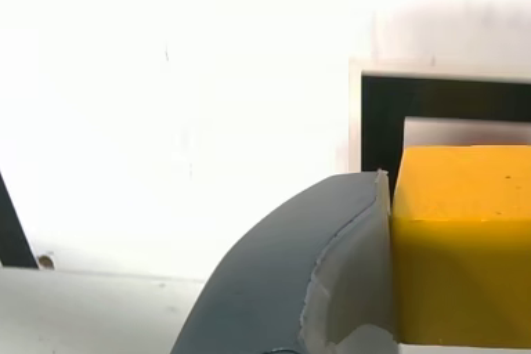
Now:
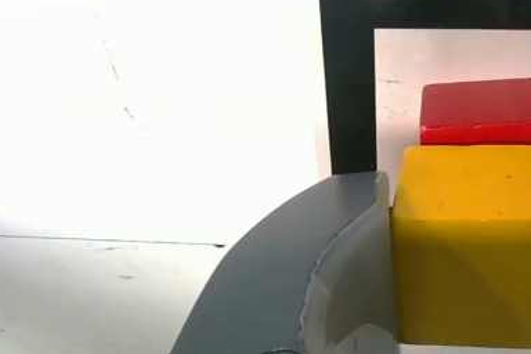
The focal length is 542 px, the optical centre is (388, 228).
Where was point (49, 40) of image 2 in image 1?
[131, 115]
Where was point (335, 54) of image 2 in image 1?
[370, 136]
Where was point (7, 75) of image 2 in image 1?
[92, 140]
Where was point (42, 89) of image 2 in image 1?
[119, 152]
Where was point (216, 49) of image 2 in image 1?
[272, 127]
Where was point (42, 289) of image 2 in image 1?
[95, 318]
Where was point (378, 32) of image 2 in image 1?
[407, 120]
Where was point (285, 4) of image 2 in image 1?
[332, 96]
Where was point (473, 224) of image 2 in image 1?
moved
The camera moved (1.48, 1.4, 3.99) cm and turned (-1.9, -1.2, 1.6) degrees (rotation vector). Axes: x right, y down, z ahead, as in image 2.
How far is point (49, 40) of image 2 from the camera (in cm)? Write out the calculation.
Same point in image 1: (131, 115)
Lens distortion: small
Corrected for the turn = (131, 115) rotated by (1.9, 1.2, -1.6) degrees = (140, 104)
Shift in x = 140 - 49 = 91 px
Pixels from centre = 140 - 388 = -248 px
Depth = (focal length * move right - pixels from centre * move ahead) / shift = (542 * 1.48 - (-248) * 3.99) / 91 = (802.16 - (-989.52)) / 91 = 1791.68 / 91 = 19.7 cm
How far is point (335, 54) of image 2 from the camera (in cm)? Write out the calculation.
Same point in image 1: (370, 136)
Lens distortion: small
Corrected for the turn = (370, 136) rotated by (1.9, 1.2, -1.6) degrees = (378, 118)
Shift in y = 118 - 54 = 64 px
Pixels from centre = 118 - 228 = -110 px
Depth = (focal length * move down - pixels from centre * move ahead) / shift = (542 * 1.4 - (-110) * 3.99) / 64 = (758.8 - (-438.9)) / 64 = 1197.7 / 64 = 18.7 cm
